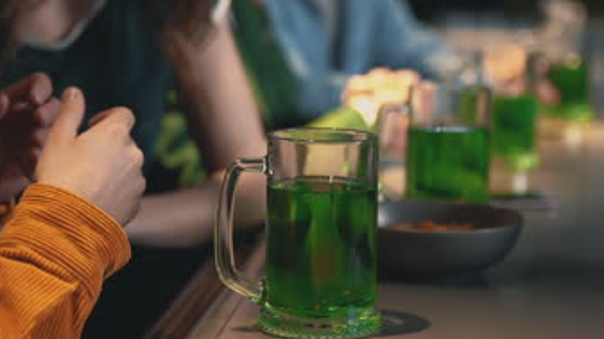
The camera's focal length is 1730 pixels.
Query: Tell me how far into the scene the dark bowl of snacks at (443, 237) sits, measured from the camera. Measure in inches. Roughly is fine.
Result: Approx. 55 in.
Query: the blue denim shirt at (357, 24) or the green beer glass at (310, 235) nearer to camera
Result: The green beer glass.
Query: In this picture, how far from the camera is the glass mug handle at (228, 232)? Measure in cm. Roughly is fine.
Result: Approx. 125 cm.
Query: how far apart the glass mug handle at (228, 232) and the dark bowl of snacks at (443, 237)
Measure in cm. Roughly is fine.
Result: Approx. 23 cm.
